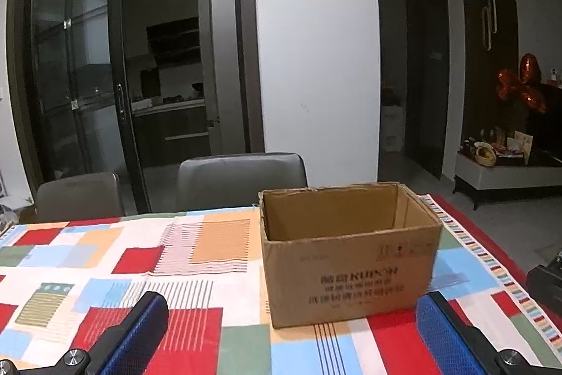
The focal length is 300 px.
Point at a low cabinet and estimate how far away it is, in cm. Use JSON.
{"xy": [523, 174], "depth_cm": 205.3}
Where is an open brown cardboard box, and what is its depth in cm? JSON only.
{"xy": [346, 254], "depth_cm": 35.1}
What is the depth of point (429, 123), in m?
2.883
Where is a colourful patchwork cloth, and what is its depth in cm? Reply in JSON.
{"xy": [198, 316], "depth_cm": 42.7}
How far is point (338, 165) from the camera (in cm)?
154.3
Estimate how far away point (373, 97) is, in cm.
139.7
